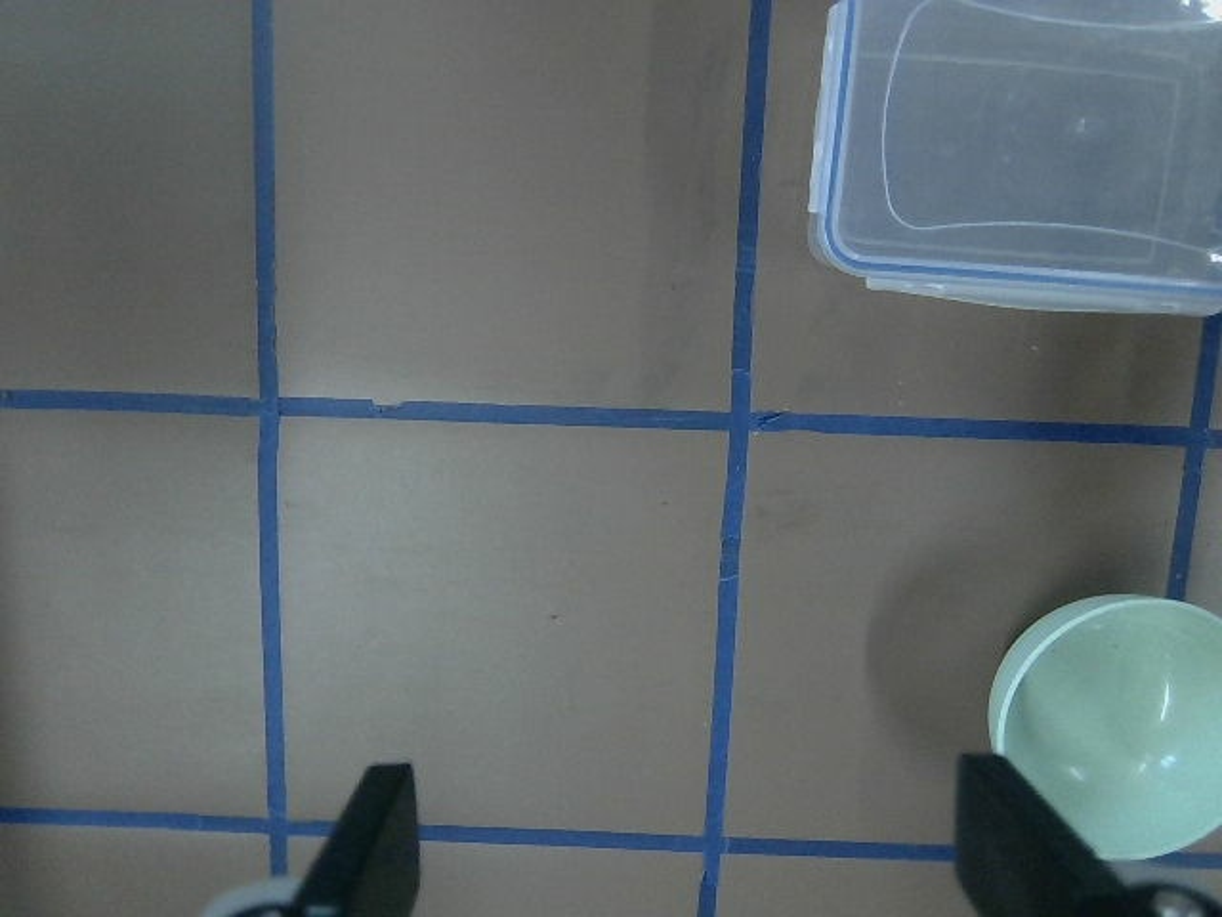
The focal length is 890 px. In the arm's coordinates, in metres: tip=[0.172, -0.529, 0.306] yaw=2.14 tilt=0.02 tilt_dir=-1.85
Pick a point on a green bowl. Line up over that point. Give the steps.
Green bowl: at (1104, 702)
Where the gripper would land: (648, 513)
Error right in the picture ≈ 0.245 m
Error up in the picture ≈ -0.109 m
Picture right, in the arm's axes = (cos(yaw), sin(yaw)) = (cos(2.14), sin(2.14)) = (-0.539, 0.842)
Picture up, in the arm's axes = (-sin(yaw), cos(yaw)) = (-0.842, -0.539)
Move = error right * picture right + error up * picture up = 0.245 * (-0.539, 0.842) + (-0.109) * (-0.842, -0.539) = (-0.040, 0.265) m
Target = tip + move = (0.172, -0.529) + (-0.040, 0.265) = (0.132, -0.264) m
Length of the move = sqrt((-0.040)^2 + 0.265^2) = 0.268 m
Lined up before moving (within 0.02 m)? 0.268 >= 0.02, so no
